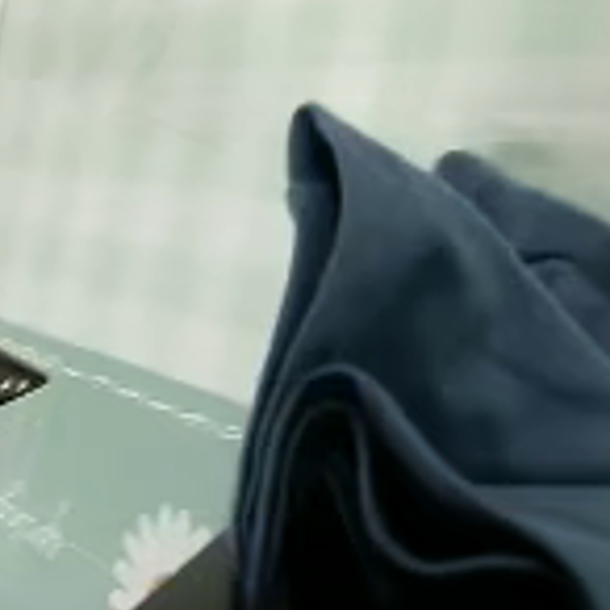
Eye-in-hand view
[request] which one closer to camera, pixel 185,169 or pixel 10,156?
[reply] Pixel 185,169.
[request] Pixel 332,81 or pixel 169,156: which one is nearer the camera?
[reply] Pixel 332,81.
[request] Distance from pixel 123,407 to pixel 169,156? Give it in cm. Spell it out.
[reply] Seventeen centimetres.
[request] Please report the distance between the lens and pixel 123,407. Give it in cm. Spell it out.
[reply] Sixty-three centimetres.
[request] In this picture, how far from the camera is pixel 119,587? Give it in cm. Spell it out.
[reply] Sixty centimetres.
